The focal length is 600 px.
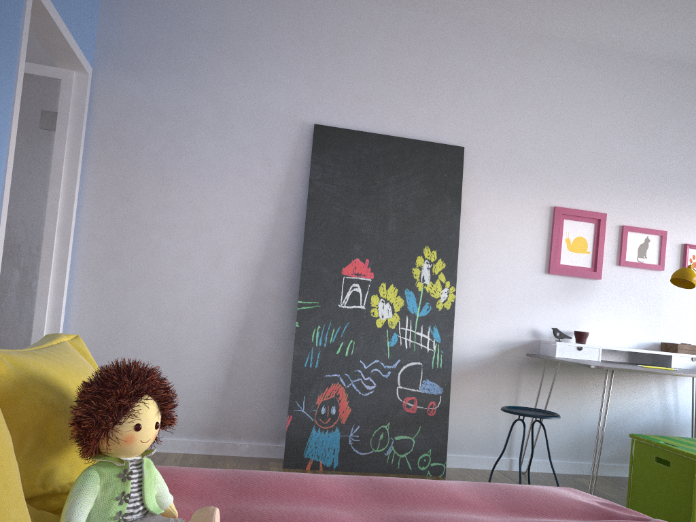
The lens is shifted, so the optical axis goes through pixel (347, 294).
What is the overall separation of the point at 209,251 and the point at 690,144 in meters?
3.31

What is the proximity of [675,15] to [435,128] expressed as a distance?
4.59ft

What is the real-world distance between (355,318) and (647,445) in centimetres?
166

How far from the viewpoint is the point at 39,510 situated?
37.5 inches

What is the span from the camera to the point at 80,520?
2.99 feet

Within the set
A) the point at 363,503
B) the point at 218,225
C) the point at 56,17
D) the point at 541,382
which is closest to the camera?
the point at 363,503

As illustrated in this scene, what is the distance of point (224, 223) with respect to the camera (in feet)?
11.6

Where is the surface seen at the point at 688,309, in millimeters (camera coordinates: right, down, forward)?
(2321, 105, 4098)

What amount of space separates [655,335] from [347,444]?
224 centimetres

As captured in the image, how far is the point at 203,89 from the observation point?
354 centimetres

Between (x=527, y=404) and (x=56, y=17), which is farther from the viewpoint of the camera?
(x=527, y=404)

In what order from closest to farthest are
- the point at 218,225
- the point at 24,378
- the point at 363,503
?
the point at 24,378, the point at 363,503, the point at 218,225

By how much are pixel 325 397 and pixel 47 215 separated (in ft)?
5.97

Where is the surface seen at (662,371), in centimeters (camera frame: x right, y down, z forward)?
(166, 41, 318)

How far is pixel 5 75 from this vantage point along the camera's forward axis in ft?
7.46

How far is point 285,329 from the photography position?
142 inches

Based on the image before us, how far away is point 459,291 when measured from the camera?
12.5 ft

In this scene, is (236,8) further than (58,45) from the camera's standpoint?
Yes

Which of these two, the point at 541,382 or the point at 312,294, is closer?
the point at 312,294

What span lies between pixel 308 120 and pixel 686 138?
260 centimetres

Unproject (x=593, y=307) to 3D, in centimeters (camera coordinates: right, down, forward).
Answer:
(162, 9, 397)

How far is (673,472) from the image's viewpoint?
282 cm

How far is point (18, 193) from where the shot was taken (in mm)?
3233
